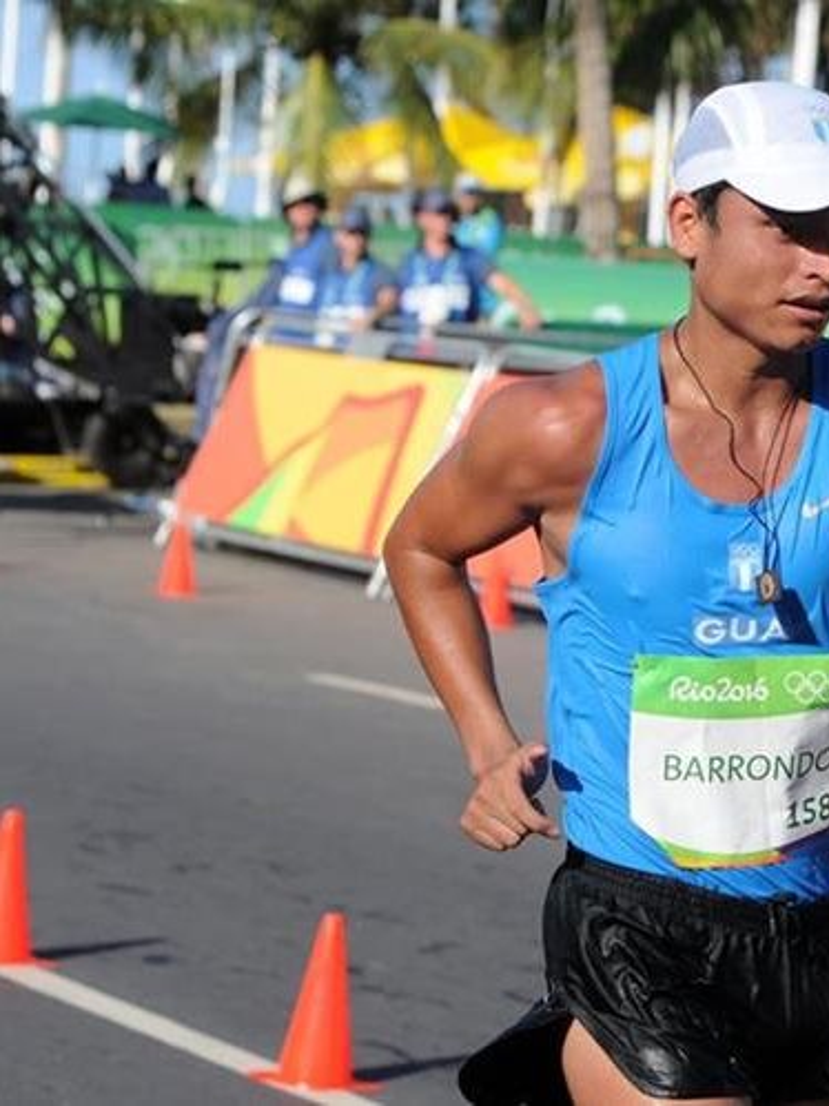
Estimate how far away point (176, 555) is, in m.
17.562
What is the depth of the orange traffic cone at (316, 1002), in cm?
782.0
